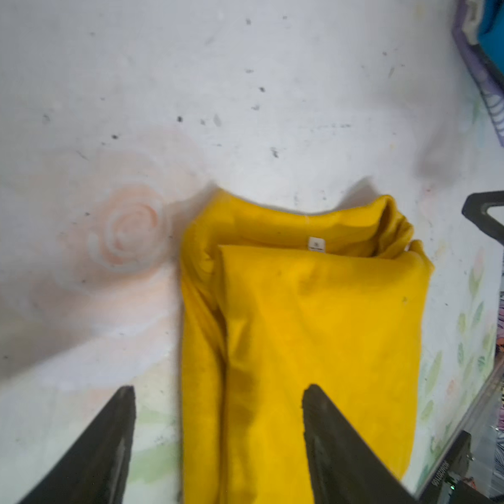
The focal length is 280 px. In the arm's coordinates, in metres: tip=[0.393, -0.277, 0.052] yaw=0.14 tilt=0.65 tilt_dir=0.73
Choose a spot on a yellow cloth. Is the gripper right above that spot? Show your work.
Yellow cloth: at (298, 317)
Going straight down, the gripper lands at: (163, 347)
Offset right in the image ≈ 0.065 m
Offset up in the image ≈ 0.008 m
Image right, in the arm's axes = (cos(yaw), sin(yaw)) = (cos(0.14), sin(0.14)) = (0.990, 0.140)
Image up, in the arm's axes = (-sin(yaw), cos(yaw)) = (-0.140, 0.990)
Move = offset right · image right + offset up · image up = 0.065 · (0.990, 0.140) + 0.008 · (-0.140, 0.990) = (0.063, 0.017) m
Goal = tip + move = (0.393, -0.277) + (0.063, 0.017) = (0.456, -0.260) m
Distance to move = √(0.063² + 0.017²) = 0.065 m
Lined up (within 0.02 m)? 0.065 ≥ 0.02, so no
